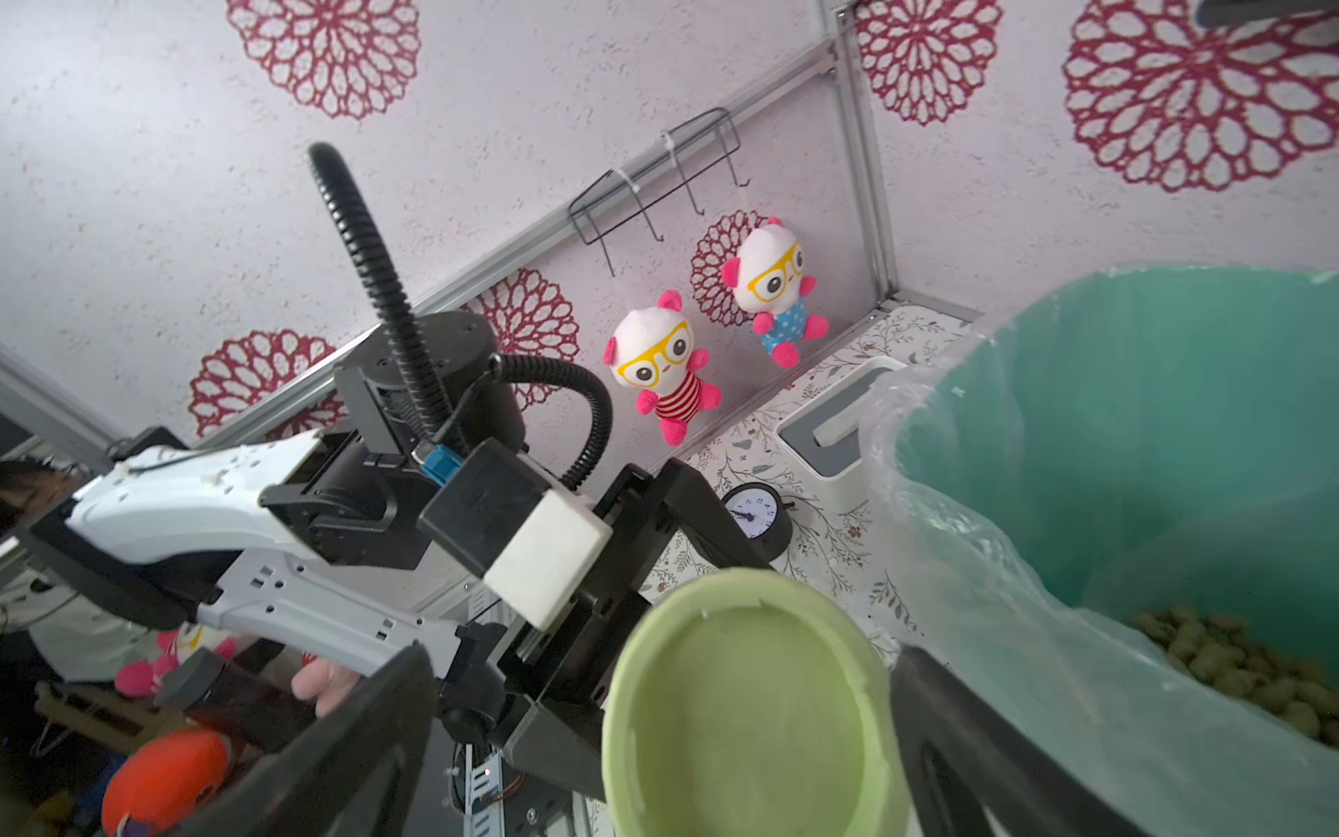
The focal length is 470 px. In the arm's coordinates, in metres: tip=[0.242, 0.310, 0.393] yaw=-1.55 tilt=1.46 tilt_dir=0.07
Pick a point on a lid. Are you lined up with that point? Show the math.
Lid: pixel (747, 709)
Where the gripper would land if it went straight down: (738, 762)
Error right in the image: about 0.005 m
Error up in the image: about 0.009 m
Image right, in the arm's axes = (cos(yaw), sin(yaw)) = (cos(-1.55), sin(-1.55)) = (0.021, -1.000)
Image up, in the arm's axes = (-sin(yaw), cos(yaw)) = (1.000, 0.021)
Move = error right * image right + error up * image up = 0.005 * (0.021, -1.000) + 0.009 * (1.000, 0.021) = (0.009, -0.005) m
New position = tip + move = (0.242, 0.310) + (0.009, -0.005) = (0.251, 0.305) m
Length of the move = sqrt(0.009^2 + (-0.005)^2) = 0.010 m
Lined up (within 0.02 m)? 0.010 < 0.02, so yes
